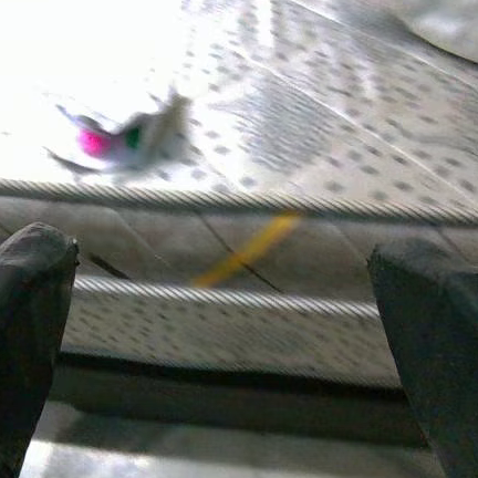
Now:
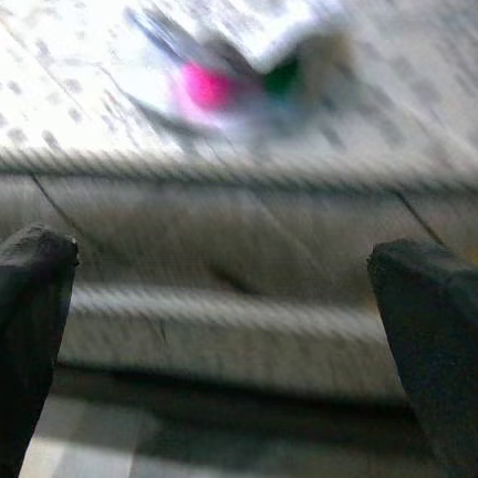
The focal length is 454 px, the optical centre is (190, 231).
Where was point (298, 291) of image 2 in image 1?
[145, 272]
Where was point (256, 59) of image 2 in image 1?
[119, 126]
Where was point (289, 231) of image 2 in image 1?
[135, 232]
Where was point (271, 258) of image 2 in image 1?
[126, 249]
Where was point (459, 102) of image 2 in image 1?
[239, 158]
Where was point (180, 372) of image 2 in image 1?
[84, 349]
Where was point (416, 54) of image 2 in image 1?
[223, 127]
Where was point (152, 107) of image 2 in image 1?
[56, 152]
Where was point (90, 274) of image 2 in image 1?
hidden
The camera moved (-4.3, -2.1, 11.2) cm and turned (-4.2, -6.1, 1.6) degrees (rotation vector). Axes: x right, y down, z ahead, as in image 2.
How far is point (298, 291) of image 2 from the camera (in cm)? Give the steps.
Match in image 1: (145, 272)
Lens distortion: small
Corrected for the turn = (145, 272) rotated by (4.2, 6.1, -1.6) degrees = (194, 239)
Shift in x = 194 - 298 = -104 px
Pixels from centre = 194 - 190 = 4 px
Depth = (focal length * move right - pixels from centre * move ahead) / shift = (454 * (-4.3) - 4 * 11.2) / (-104) = (-1952.2 - 44.8) / (-104) = -1997 / (-104) = 19.2 cm
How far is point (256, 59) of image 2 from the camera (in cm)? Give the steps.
Match in image 1: (119, 126)
Lens distortion: small
Corrected for the turn = (119, 126) rotated by (4.2, 6.1, -1.6) degrees = (164, 93)
Shift in x = 164 - 256 = -92 px
Pixels from centre = 164 - 190 = -26 px
Depth = (focal length * move right - pixels from centre * move ahead) / shift = (454 * (-4.3) - (-26) * 11.2) / (-92) = (-1952.2 - (-291.2)) / (-92) = -1661 / (-92) = 18.1 cm
